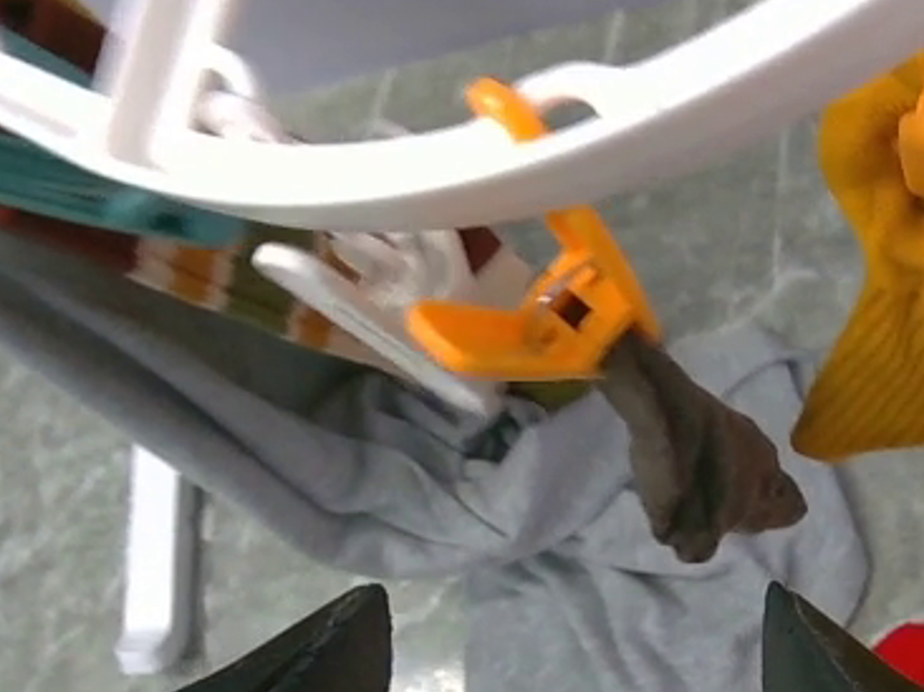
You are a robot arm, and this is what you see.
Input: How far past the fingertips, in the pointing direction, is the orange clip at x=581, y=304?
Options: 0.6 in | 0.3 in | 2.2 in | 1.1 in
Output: 2.2 in
